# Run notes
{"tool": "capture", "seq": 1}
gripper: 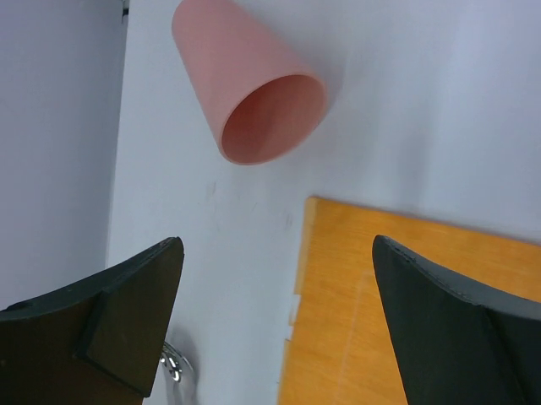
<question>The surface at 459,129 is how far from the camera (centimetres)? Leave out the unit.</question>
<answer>21.1</answer>
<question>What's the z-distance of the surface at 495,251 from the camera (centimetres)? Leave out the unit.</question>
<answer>20.2</answer>
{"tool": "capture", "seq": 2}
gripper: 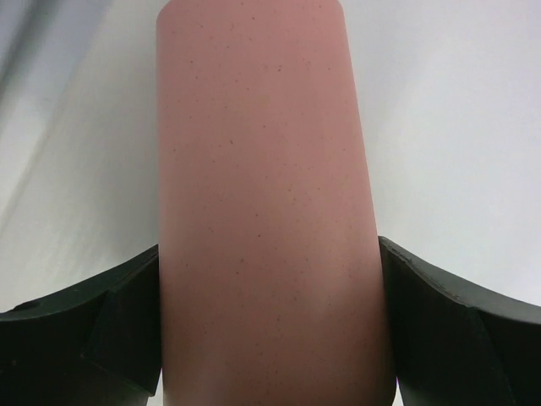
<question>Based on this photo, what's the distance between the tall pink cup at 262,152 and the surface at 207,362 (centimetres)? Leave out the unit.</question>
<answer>5.8</answer>
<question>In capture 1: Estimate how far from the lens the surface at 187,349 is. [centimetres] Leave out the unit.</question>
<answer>35.5</answer>
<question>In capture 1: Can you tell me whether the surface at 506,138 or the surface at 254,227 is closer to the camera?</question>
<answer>surface at 506,138</answer>
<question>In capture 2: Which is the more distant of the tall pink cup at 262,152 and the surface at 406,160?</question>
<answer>surface at 406,160</answer>
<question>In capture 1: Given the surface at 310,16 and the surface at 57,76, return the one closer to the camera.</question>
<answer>surface at 310,16</answer>
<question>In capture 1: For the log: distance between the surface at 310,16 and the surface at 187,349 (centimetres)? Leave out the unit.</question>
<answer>34.6</answer>
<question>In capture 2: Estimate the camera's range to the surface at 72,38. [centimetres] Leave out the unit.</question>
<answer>11.8</answer>
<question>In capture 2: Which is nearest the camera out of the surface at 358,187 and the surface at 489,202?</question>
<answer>surface at 358,187</answer>
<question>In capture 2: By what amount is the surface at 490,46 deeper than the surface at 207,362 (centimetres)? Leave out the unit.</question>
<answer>6.8</answer>
